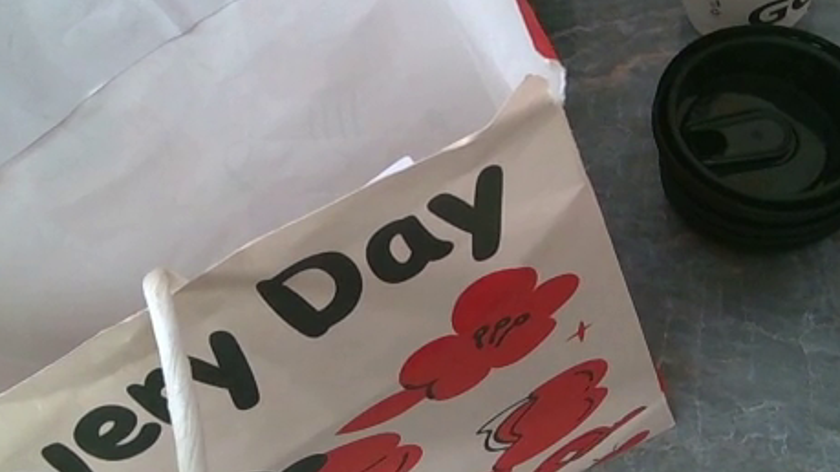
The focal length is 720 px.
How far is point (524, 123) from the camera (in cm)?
10.0
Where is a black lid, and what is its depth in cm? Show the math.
Position in the image: (773, 123)
Edges: (774, 28), (774, 247)
Size in the image = 247 - 28 = 219 px
Actual size ≈ 9.2 cm
Depth = focal length × actual size / size in the image = 720 × 9.2 / 219 = 30.2 cm
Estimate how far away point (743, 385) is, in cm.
31.1
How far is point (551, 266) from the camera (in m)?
0.135
